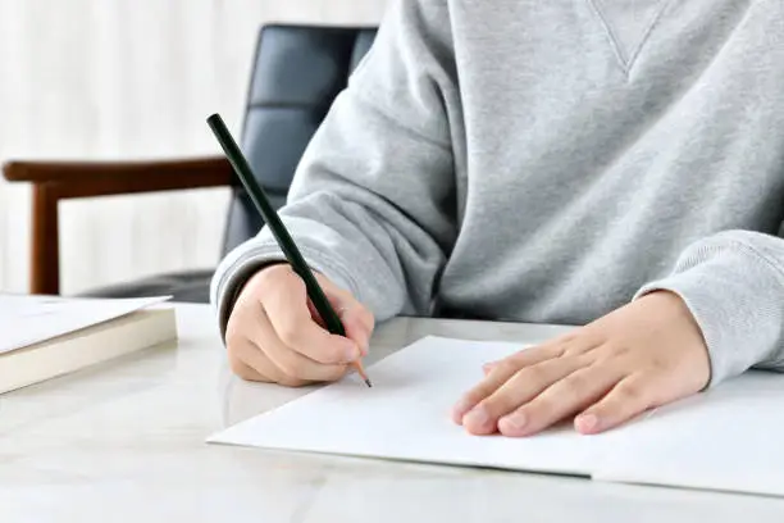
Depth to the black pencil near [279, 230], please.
1.08 metres
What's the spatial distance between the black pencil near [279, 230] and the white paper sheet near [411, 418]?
0.16 metres
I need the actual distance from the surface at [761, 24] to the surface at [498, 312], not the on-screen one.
0.30 metres
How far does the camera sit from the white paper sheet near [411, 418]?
0.98 metres
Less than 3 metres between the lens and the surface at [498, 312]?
yep
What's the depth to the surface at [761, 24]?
1.37 metres
